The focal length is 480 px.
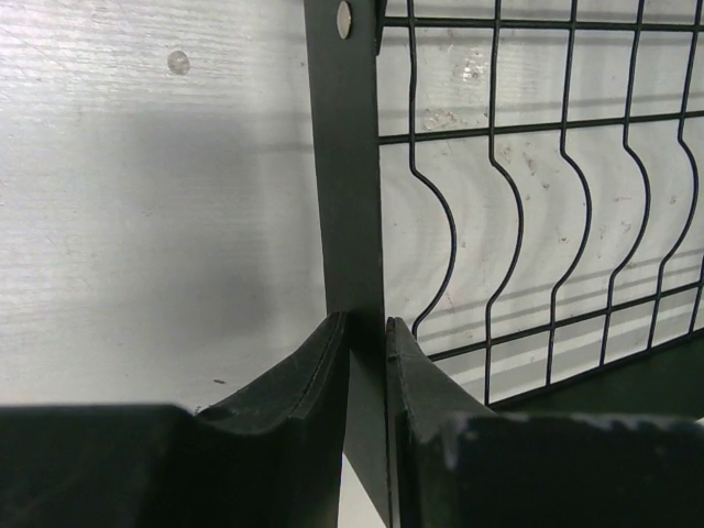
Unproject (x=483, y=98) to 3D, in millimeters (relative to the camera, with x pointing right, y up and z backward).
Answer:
(56, 70, -198)

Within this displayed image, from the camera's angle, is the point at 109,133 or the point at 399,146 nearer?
the point at 109,133

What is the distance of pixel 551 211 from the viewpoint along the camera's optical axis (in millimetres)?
228

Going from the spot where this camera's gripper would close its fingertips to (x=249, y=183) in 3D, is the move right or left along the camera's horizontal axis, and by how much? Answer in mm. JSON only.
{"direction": "left", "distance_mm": 42}

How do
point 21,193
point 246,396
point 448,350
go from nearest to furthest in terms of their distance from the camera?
point 246,396, point 21,193, point 448,350

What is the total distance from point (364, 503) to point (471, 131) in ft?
0.609

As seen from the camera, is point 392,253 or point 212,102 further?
point 392,253

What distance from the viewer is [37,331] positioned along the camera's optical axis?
16.5 centimetres

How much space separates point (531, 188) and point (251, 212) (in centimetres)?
13.0

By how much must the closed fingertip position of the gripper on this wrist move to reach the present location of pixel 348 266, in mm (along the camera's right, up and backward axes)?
(-7, 18, 6)

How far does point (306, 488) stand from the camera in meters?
0.070

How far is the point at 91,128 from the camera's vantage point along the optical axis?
0.506 ft

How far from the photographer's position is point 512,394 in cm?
25.3

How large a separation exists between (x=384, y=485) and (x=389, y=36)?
0.154m

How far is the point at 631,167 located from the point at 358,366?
0.193 meters

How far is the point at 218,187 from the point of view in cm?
17.2

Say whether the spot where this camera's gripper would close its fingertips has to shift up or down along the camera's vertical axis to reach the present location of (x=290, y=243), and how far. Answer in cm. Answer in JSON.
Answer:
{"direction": "up", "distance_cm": 2.7}

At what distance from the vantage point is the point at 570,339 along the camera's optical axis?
0.258m

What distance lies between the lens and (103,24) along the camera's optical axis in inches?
5.82

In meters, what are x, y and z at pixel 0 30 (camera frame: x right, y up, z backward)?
(-0.098, 0.066, -0.140)

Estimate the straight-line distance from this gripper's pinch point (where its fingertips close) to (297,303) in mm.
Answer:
53

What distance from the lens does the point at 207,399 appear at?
193mm

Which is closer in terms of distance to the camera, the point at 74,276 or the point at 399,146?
the point at 74,276

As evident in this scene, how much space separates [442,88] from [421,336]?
10.9 centimetres

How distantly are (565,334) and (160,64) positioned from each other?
0.754 feet

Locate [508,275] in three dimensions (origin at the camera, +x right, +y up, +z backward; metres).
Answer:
(0.077, -0.006, -0.229)

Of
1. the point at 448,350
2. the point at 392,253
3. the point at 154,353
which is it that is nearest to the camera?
the point at 154,353
